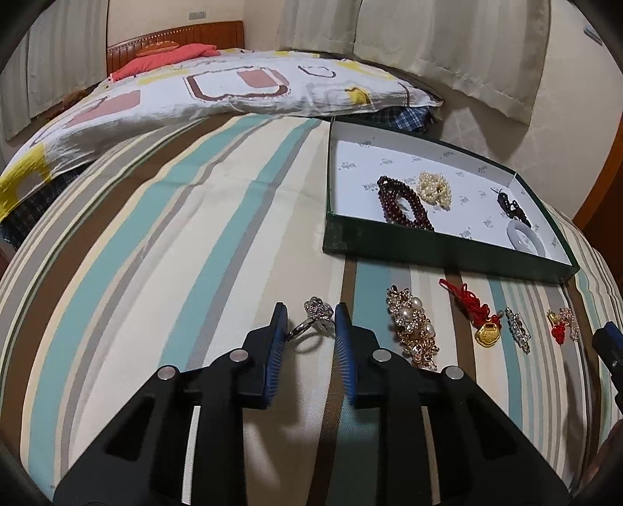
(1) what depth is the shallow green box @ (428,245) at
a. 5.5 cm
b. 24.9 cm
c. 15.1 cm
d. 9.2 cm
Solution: c.
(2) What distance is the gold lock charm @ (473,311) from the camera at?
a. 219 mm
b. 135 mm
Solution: b.
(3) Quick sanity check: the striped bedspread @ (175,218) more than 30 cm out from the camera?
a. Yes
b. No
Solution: b.
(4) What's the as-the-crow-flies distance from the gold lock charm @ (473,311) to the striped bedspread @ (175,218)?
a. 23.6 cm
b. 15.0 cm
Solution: a.
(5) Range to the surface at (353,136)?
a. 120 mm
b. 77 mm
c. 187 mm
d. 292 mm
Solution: d.
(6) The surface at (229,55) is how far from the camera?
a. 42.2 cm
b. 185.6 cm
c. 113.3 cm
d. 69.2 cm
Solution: c.
